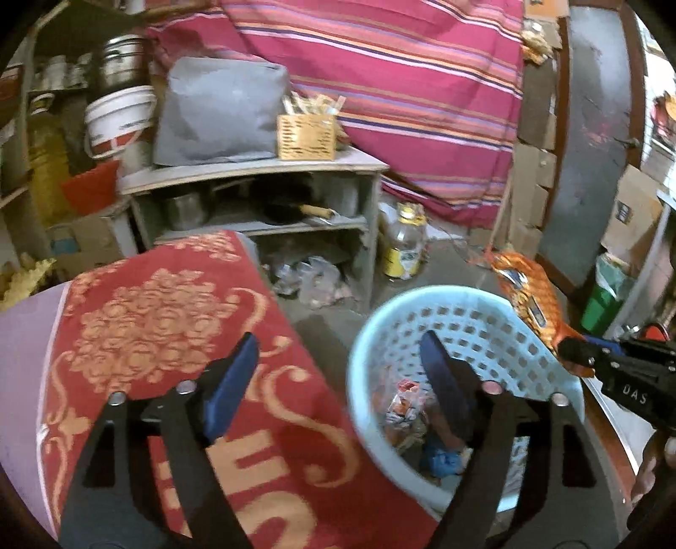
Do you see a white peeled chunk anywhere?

No.

I want to know how far pixel (491, 147) is from the camera. [inches] Number only.

42.6

